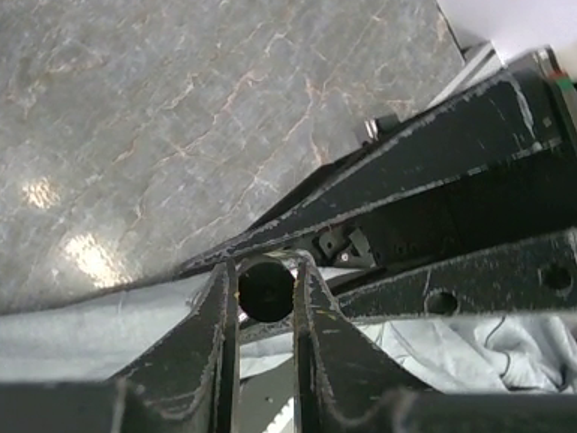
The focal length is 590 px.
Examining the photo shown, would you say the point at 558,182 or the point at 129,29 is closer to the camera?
the point at 558,182

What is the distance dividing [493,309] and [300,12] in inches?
20.13

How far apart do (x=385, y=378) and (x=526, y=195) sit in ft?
0.341

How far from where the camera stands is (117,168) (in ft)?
1.616

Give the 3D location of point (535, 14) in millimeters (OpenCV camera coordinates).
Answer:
(301, -247, 712)

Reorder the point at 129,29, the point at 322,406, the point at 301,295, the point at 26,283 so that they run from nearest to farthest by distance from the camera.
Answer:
the point at 322,406 < the point at 301,295 < the point at 26,283 < the point at 129,29

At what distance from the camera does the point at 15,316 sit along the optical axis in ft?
1.355

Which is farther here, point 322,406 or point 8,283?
point 8,283

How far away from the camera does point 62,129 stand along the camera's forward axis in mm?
466

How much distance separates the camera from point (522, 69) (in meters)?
0.155

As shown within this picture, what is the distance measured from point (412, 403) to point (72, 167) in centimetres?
47.1

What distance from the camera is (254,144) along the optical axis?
0.574m

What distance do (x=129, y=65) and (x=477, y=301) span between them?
1.365 feet

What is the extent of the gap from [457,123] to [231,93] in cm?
42.3

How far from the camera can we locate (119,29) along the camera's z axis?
49.7cm

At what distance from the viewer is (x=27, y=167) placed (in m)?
0.451

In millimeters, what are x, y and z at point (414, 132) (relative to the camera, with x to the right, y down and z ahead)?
(36, -24, 168)

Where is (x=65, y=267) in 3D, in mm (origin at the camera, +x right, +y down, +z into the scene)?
(-178, 40, 465)

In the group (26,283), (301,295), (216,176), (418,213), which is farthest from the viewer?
(216,176)

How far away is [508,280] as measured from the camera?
15.9 centimetres

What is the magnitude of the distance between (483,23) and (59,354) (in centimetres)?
63.9

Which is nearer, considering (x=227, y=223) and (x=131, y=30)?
(x=131, y=30)

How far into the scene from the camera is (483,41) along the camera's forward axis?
0.778 meters
